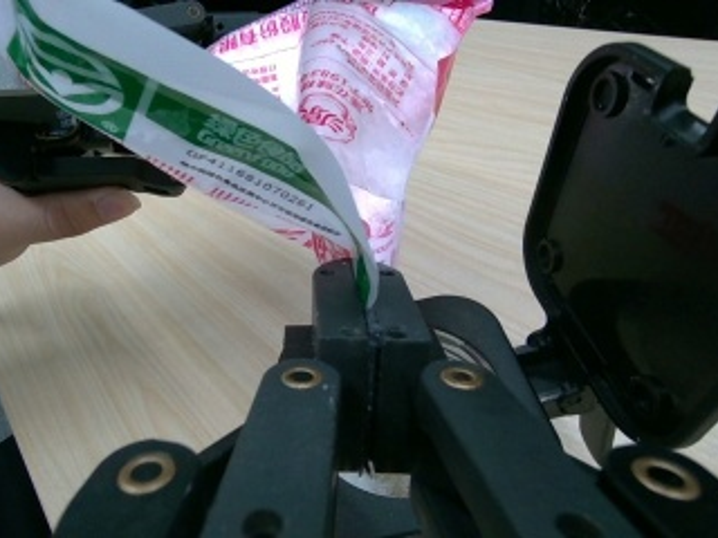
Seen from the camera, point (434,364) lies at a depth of eight centimetres.
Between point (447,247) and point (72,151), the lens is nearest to point (72,151).
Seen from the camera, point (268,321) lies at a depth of twenty-nine centimetres.
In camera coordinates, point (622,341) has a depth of twelve centimetres.
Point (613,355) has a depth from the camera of thirteen centimetres.
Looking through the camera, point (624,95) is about eleven centimetres away.
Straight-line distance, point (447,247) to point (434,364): twenty-four centimetres.
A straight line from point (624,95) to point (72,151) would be seventeen centimetres long.
